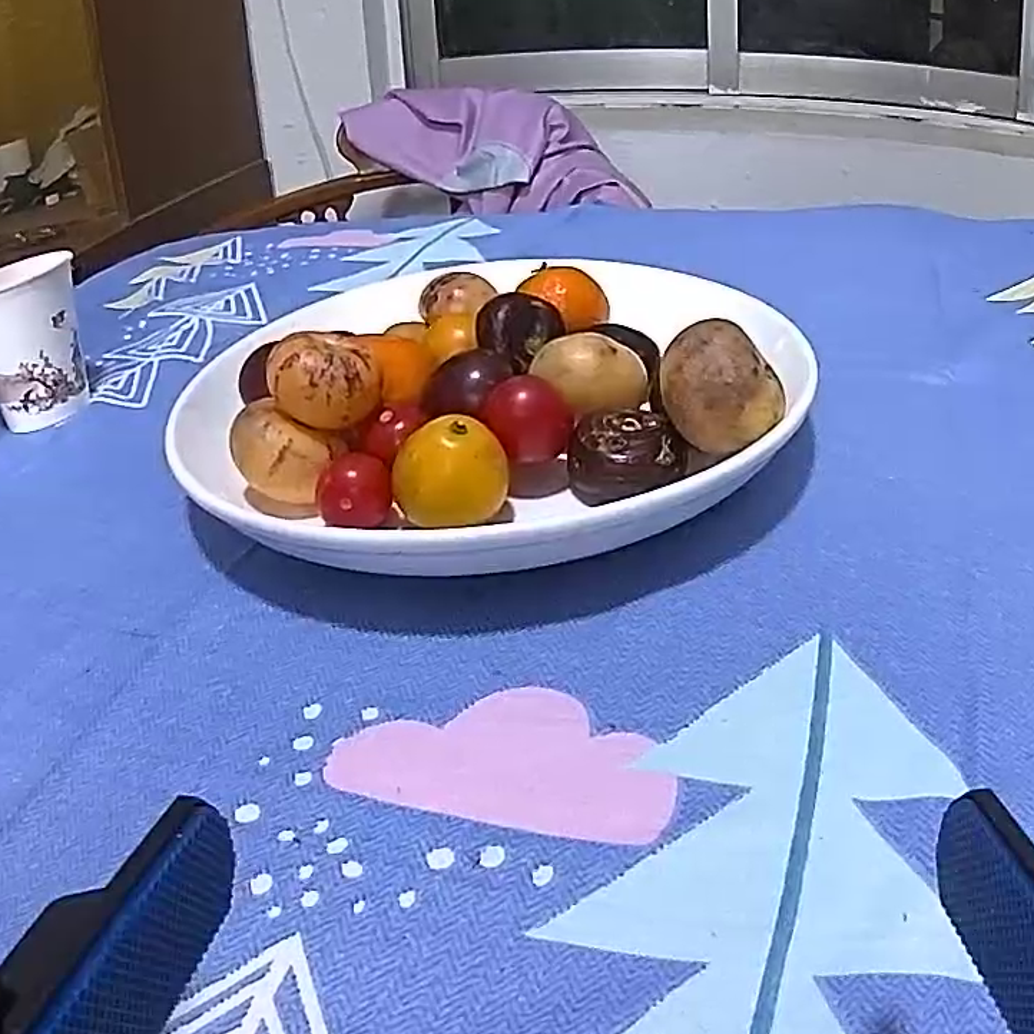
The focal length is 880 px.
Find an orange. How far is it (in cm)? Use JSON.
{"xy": [451, 473], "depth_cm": 27.0}
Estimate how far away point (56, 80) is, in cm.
100.2
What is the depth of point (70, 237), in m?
1.048
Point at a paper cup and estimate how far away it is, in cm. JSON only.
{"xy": [13, 311], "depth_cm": 36.7}
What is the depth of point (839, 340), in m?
0.425
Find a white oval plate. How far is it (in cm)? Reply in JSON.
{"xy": [547, 530], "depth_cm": 24.1}
